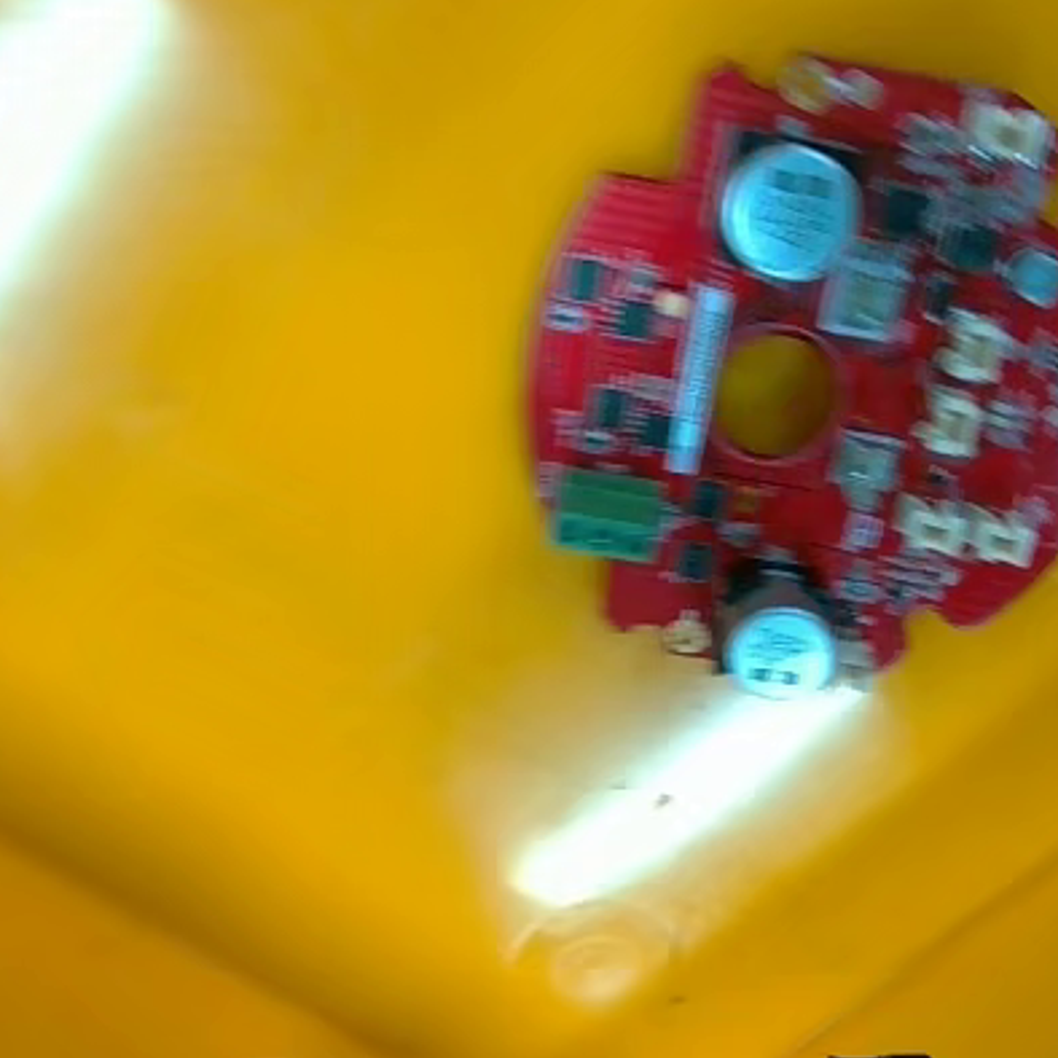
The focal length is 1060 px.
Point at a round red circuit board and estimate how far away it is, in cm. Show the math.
Location: (976, 385)
Edge pixels: (774, 693), (889, 70)
Size in pixels = √((889 - 774)² + (693 - 70)²) = 634 px
Physical size ≈ 8.8 cm
Depth = focal length · physical size / size in pixels = 1060 · 8.8 / 634 = 14.7 cm
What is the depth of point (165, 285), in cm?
14.7
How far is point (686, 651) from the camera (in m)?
0.176
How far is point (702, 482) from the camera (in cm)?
16.2
